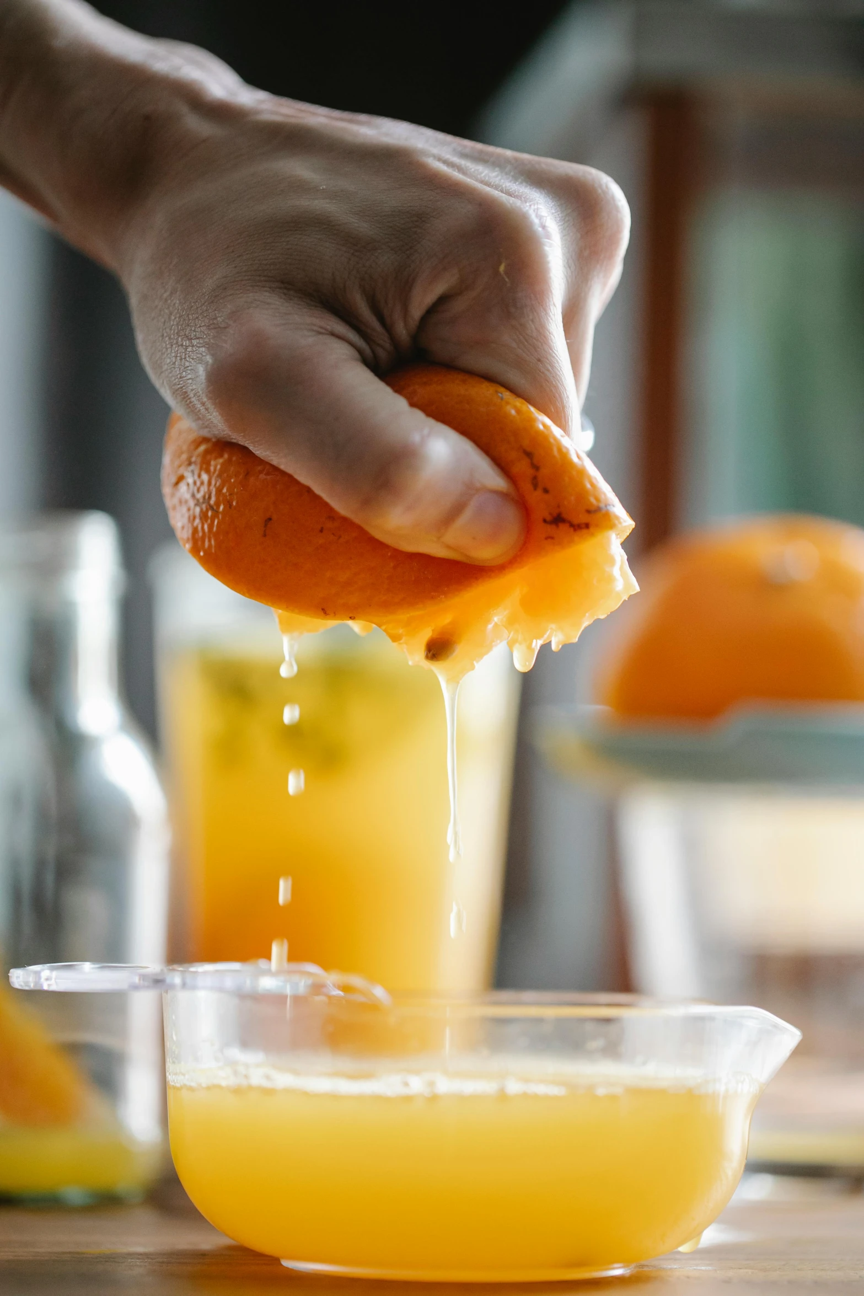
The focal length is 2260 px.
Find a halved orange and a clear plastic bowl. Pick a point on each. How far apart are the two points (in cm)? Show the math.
Halved orange: at (399, 582), depth: about 41.1 cm
Clear plastic bowl: at (452, 1120), depth: about 42.9 cm
Gap across the image: about 10.2 cm
Depth gap = 42.9 - 41.1 = 1.8 cm
Distance = sqrt(gap across the image^2 + depth gap^2) = sqrt(10.2^2 + 1.8^2) = 10.4 cm
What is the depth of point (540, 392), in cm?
41.8
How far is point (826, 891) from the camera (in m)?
0.629
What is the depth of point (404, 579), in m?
0.411
